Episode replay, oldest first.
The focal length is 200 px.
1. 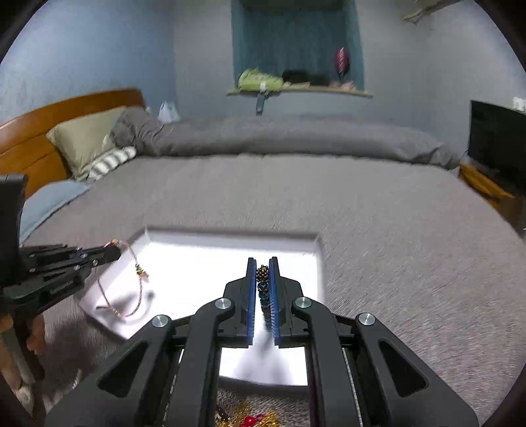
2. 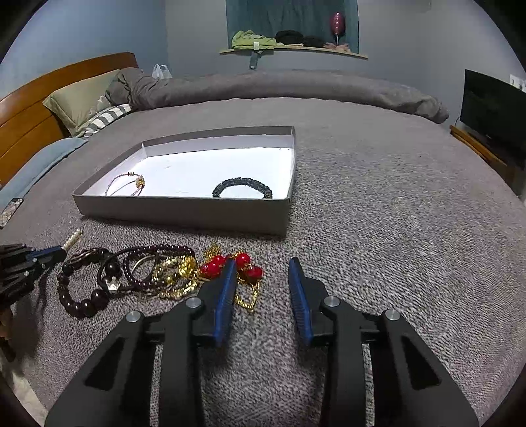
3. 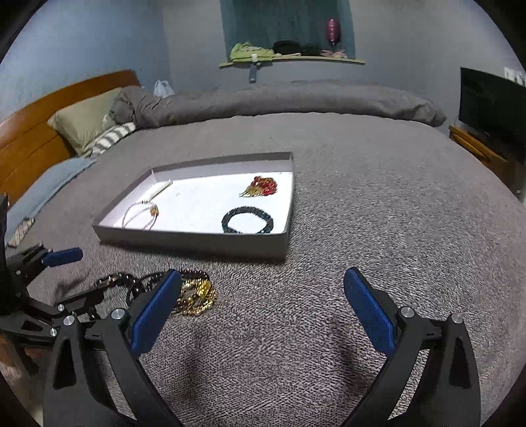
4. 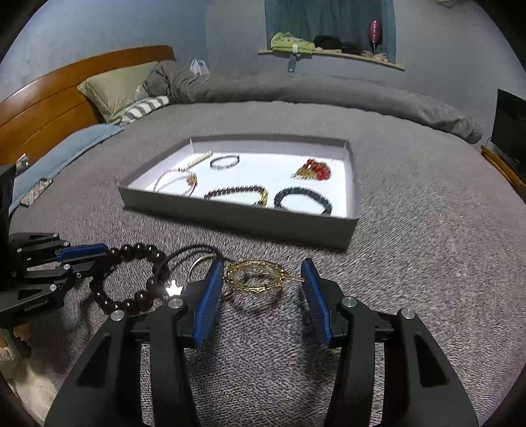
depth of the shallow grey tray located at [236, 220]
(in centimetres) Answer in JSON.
{"result_cm": 18.1}
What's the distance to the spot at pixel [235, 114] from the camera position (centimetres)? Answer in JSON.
{"result_cm": 61.4}
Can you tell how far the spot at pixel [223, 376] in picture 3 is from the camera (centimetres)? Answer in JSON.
{"result_cm": 11.1}
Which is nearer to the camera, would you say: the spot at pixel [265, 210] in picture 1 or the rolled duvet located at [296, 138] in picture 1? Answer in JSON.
{"result": "spot at pixel [265, 210] in picture 1"}
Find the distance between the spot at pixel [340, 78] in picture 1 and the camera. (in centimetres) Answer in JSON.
{"result_cm": 207.9}
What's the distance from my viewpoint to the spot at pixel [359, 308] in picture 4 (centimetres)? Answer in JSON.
{"result_cm": 7.1}
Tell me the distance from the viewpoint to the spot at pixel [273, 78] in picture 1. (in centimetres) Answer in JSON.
{"result_cm": 183.9}
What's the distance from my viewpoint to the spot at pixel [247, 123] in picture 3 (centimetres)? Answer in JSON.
{"result_cm": 66.7}
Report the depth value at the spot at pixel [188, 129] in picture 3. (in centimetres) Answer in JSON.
{"result_cm": 73.8}
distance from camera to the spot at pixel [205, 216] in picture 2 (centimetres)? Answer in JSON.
{"result_cm": 16.0}
